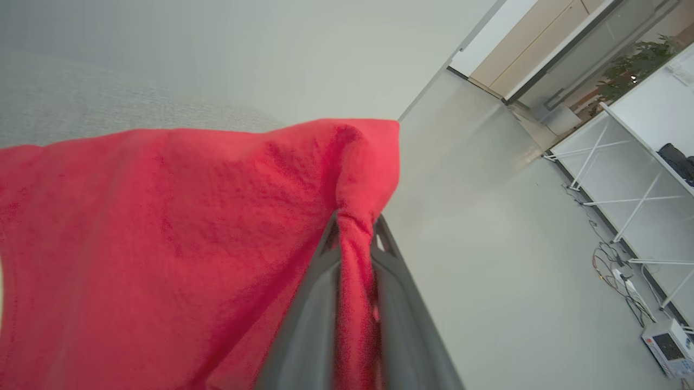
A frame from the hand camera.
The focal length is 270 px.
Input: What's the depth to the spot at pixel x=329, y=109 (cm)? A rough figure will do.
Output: 73 cm
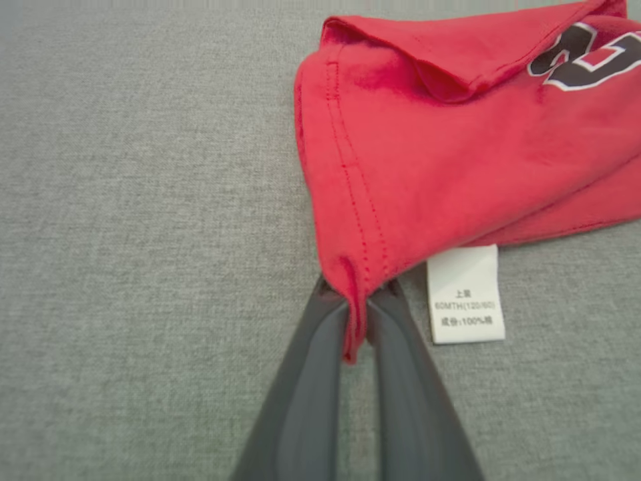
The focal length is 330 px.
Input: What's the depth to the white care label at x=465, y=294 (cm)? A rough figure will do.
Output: 11 cm
